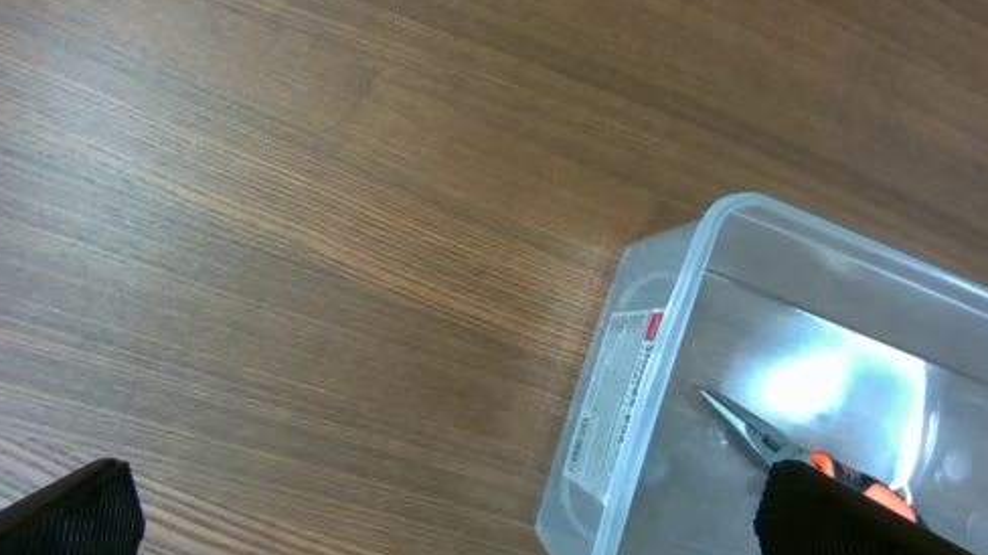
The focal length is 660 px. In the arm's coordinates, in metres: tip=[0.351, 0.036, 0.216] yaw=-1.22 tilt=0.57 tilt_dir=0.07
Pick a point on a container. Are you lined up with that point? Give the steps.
Container: pixel (920, 377)
Where the gripper would land: (368, 367)
Offset right in the picture ≈ 0.318 m
Offset up in the picture ≈ -0.007 m
Picture right, in the arm's axes = (cos(yaw), sin(yaw)) = (cos(-1.22), sin(-1.22)) = (0.344, -0.939)
Picture up, in the arm's axes = (-sin(yaw), cos(yaw)) = (0.939, 0.344)
Move = offset right · picture right + offset up · picture up = 0.318 · (0.344, -0.939) + (-0.007) · (0.939, 0.344) = (0.103, -0.301) m
Goal = tip + move = (0.351, 0.036) + (0.103, -0.301) = (0.454, -0.265) m
Length of the move = √(0.103² + (-0.301)²) = 0.318 m
Lined up (within 0.02 m)? 0.318 ≥ 0.02, so no
